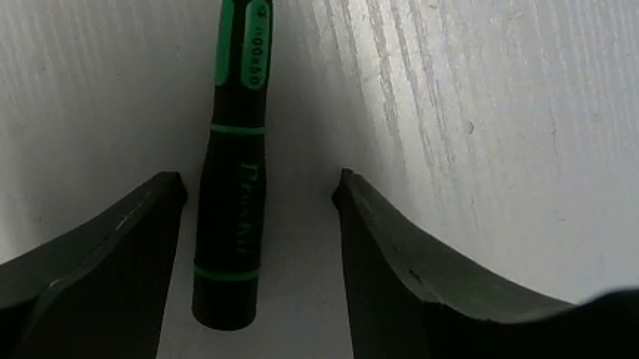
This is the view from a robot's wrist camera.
The distance from the camera to the screwdriver @ [234, 160] is 14 cm.
